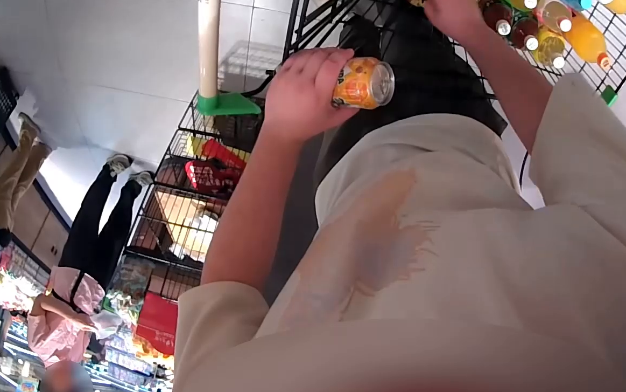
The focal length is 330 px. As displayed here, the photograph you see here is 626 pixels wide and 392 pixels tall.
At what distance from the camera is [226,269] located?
416mm

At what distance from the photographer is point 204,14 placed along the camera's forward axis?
31.0 cm

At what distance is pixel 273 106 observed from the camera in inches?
16.68

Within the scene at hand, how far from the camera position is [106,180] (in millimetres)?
2024

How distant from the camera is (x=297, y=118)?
40.1cm

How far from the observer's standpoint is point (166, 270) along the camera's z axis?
5.303ft

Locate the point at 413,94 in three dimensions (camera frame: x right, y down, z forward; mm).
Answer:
(186, -183, 566)

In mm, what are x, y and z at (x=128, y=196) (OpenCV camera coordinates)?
(-1331, 34, 2120)

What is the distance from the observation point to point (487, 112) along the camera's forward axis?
523mm

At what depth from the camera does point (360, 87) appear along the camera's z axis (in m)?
0.368

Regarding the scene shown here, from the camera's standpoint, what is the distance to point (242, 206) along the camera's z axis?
0.417 metres

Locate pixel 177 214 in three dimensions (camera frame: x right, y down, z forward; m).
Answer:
(-0.509, 0.079, 1.173)
